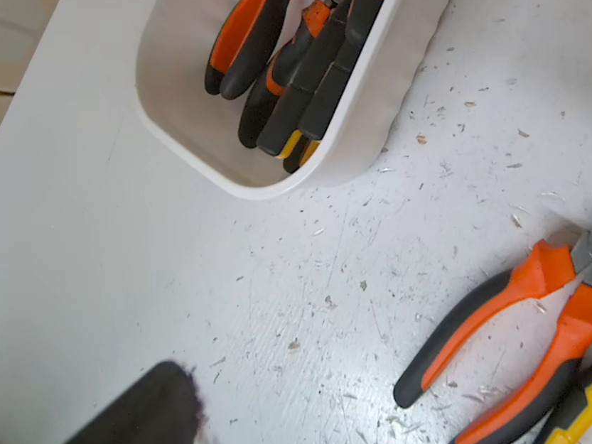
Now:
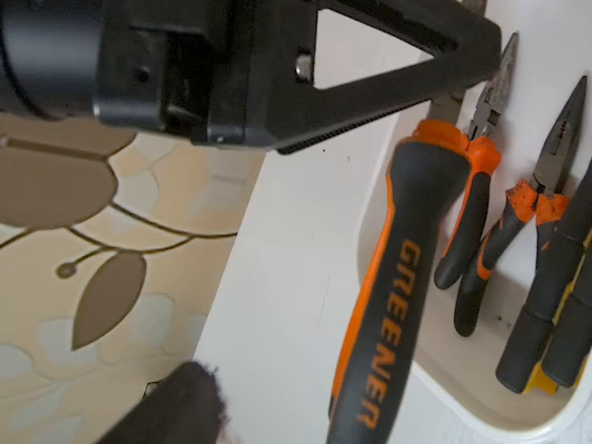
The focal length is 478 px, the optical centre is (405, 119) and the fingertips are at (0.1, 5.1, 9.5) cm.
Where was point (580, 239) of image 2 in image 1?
[348, 23]
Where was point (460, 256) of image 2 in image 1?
[247, 70]
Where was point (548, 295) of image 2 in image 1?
[314, 71]
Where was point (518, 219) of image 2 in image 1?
[310, 34]
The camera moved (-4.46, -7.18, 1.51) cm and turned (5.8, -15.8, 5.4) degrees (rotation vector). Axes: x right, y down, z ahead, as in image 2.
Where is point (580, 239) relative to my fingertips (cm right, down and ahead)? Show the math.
In image 1: (348, 23)
Lens distortion: small, but non-square pixels can throw off triangulation
Depth: about 22.0 cm
Right of the camera: about 8.0 cm
Down from the camera: about 5.2 cm
Offset = (right, down, depth) - fingertips = (8.0, 5.2, 22.0) - (0.1, 5.1, 9.5) = (7.9, 0.1, 12.5) cm
If I closed now, would that point be between the fingertips? no
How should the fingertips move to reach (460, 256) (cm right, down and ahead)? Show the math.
In image 1: (247, 70)
Lens distortion: small, but non-square pixels can throw off triangulation
Depth: about 28.9 cm
Right of the camera: about 3.3 cm
Down from the camera: about 7.8 cm
Offset = (right, down, depth) - fingertips = (3.3, 7.8, 28.9) - (0.1, 5.1, 9.5) = (3.2, 2.7, 19.4) cm
If I closed now, would that point be between the fingertips? no
